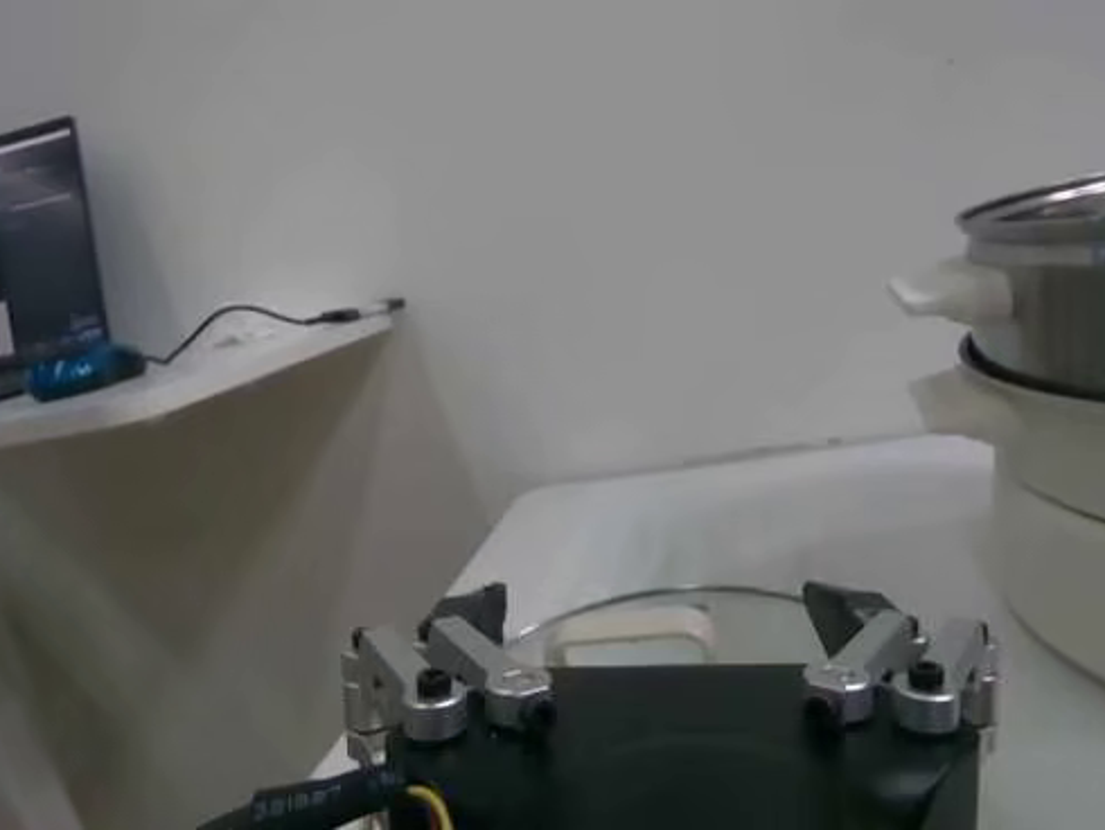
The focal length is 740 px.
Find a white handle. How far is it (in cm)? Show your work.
Position in the image: (959, 292)
Edge pixels: (889, 290), (1011, 290)
Span in the image = 1011 - 889 = 122 px
Actual span ≈ 5.6 cm
Depth = focal length × actual span / span in the image = 740 × 5.6 / 122 = 34.0 cm
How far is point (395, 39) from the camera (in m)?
0.687
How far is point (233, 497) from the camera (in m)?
0.856
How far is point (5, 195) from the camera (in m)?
0.779
